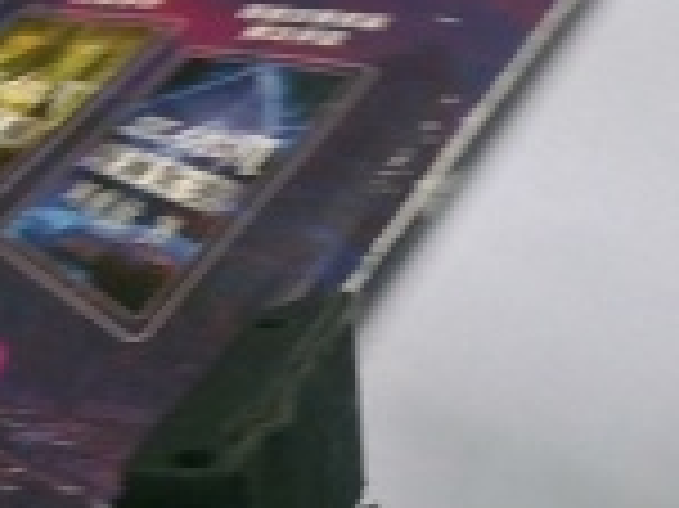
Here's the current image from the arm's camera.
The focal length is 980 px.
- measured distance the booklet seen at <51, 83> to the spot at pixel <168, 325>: 7.4 cm
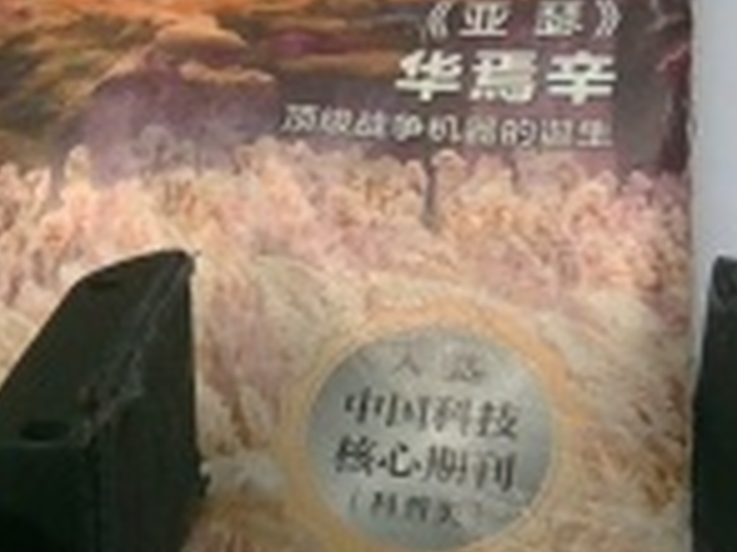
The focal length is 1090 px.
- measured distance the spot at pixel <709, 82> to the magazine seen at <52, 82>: 7.7 cm
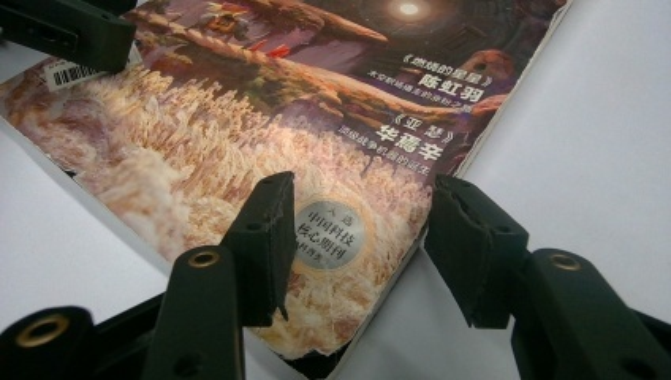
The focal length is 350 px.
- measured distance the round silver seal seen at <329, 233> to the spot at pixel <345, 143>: 3.6 cm
